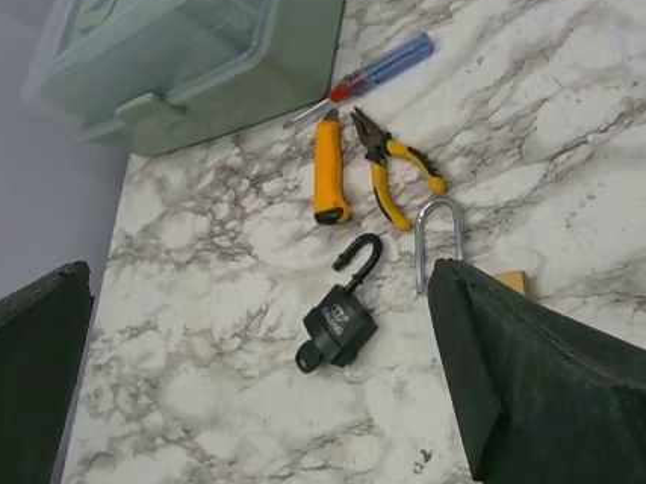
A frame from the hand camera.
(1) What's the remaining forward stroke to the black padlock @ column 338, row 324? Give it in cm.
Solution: The remaining forward travel before the fingers are even with the black padlock @ column 338, row 324 is 16 cm.
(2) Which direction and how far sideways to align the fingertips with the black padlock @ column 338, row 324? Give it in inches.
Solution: The sideways correction needed to align the end effector with the black padlock @ column 338, row 324 is 2 in to the right.
